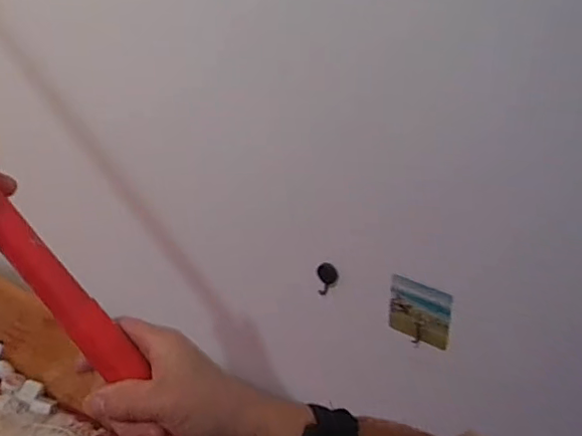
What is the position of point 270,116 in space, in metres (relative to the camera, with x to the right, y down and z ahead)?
(-0.025, -0.127, 0.702)

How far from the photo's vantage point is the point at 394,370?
74.4cm

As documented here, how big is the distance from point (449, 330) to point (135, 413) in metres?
0.42

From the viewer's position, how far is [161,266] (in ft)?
3.28

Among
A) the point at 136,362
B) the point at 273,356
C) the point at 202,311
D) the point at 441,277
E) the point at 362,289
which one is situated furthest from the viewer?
the point at 202,311

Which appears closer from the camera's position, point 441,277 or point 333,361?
point 441,277

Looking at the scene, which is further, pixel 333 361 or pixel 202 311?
pixel 202 311

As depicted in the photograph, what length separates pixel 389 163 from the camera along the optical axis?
58.1 centimetres

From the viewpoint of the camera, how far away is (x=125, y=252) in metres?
1.08

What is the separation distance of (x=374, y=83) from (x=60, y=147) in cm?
71.3

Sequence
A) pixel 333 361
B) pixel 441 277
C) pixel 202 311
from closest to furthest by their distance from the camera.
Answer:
pixel 441 277, pixel 333 361, pixel 202 311

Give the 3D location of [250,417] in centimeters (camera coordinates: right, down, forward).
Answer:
(-2.7, 13.5, 38.0)

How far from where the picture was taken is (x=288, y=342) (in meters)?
0.85

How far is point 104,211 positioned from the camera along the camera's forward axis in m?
1.07

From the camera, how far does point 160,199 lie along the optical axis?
917 millimetres

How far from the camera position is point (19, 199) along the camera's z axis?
1066 millimetres

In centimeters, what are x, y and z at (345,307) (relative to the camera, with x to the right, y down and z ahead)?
(7.1, 11.9, 74.5)

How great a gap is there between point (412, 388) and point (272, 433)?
40.6cm

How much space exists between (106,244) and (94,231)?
3.3 cm

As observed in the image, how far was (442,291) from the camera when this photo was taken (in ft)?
2.07

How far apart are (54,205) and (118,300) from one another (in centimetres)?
22.5

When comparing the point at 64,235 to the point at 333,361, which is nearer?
the point at 333,361

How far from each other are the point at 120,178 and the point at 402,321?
53.7 centimetres
